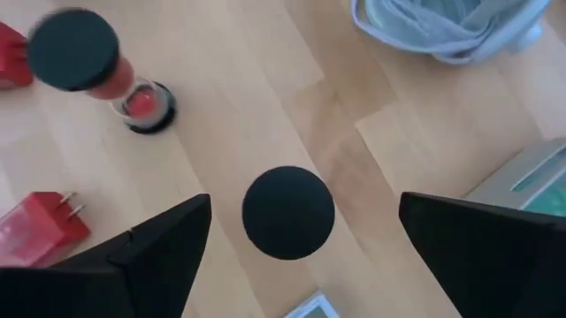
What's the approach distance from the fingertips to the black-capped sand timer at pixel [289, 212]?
28 mm
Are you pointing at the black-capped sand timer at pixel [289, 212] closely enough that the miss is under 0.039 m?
Yep
